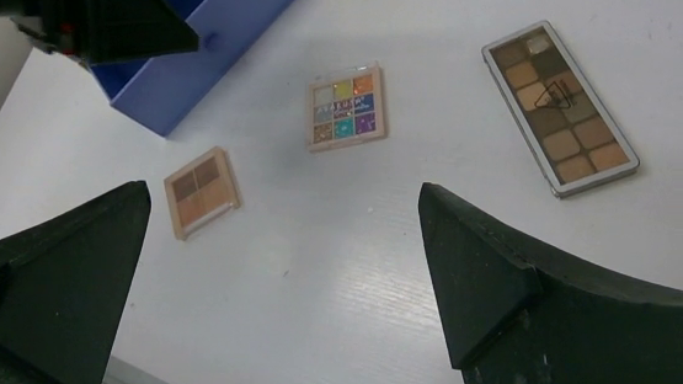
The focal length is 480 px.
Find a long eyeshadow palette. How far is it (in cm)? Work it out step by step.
Position in the image: (577, 143)
Endpoints: (520, 129), (593, 91)
Size in the image = √((593 - 520)² + (129 - 91)²) = 82 px
Physical size ≈ 5.3 cm
Distance from the camera = focal length · physical size / size in the image = 480 · 5.3 / 82 = 31.0 cm
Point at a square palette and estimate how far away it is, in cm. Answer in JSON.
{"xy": [199, 191], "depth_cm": 45.4}
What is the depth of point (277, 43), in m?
0.498
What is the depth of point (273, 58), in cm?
49.1
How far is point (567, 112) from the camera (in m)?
0.329
